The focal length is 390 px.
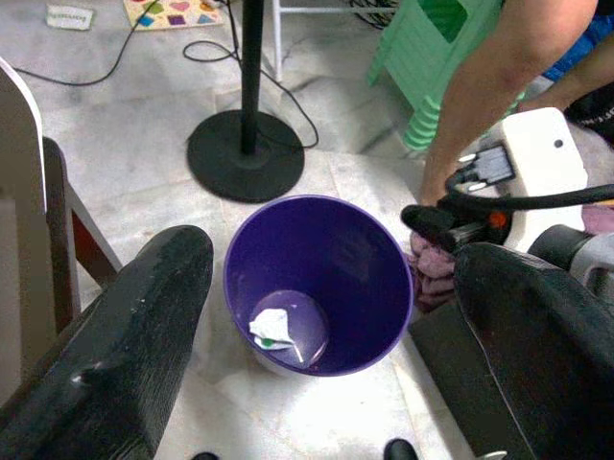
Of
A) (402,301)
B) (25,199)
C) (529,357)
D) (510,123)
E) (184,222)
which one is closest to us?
(529,357)

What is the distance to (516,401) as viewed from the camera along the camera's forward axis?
0.077 meters

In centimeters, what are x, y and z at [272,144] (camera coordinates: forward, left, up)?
(96.3, 9.2, 21.6)

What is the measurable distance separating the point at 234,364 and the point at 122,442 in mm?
721

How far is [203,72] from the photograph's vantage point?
106.1 cm

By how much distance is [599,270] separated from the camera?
185 millimetres

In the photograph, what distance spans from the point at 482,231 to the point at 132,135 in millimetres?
899

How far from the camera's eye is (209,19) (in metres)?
1.166

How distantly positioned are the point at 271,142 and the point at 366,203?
0.926 feet

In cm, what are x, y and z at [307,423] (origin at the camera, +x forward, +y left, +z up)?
(71.5, 0.5, -35.4)

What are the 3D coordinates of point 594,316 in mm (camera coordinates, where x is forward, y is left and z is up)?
(63, -46, -14)

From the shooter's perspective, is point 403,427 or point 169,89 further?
point 169,89

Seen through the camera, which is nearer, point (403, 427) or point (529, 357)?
point (529, 357)

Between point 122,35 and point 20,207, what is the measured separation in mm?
1037

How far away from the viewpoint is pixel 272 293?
2.603ft

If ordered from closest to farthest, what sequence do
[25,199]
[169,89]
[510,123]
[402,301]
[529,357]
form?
[529,357], [510,123], [25,199], [402,301], [169,89]

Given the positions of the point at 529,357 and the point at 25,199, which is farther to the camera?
the point at 25,199

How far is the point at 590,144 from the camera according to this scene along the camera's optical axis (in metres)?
1.222

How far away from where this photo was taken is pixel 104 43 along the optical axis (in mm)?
1036

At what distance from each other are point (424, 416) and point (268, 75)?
944 millimetres

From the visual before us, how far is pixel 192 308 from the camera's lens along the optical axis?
87mm

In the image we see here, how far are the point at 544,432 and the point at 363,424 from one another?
2.434 ft

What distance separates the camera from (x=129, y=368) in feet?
0.192
